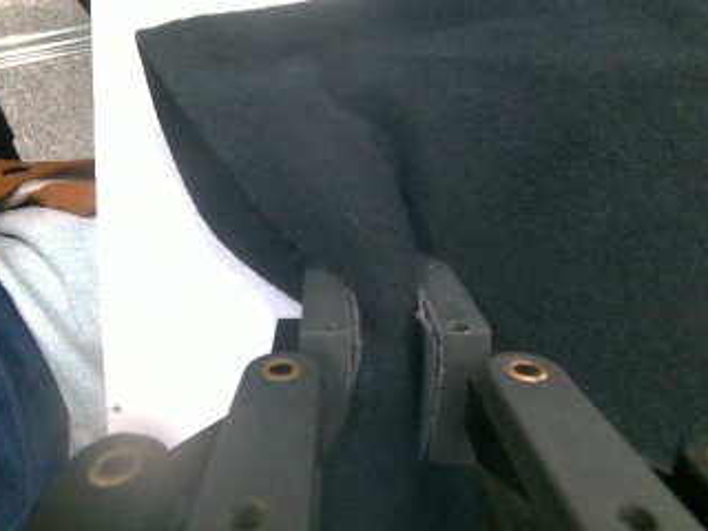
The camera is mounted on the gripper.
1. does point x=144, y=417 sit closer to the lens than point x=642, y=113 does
Yes
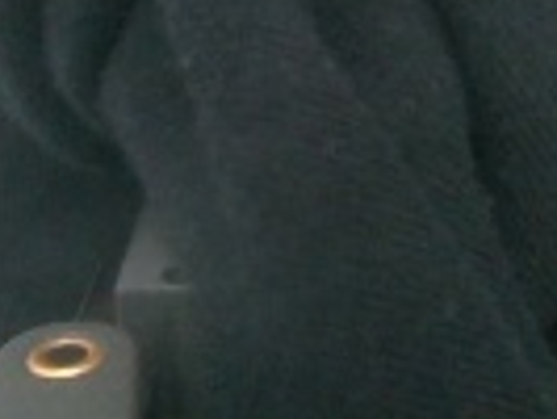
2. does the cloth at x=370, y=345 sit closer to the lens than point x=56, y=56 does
Yes
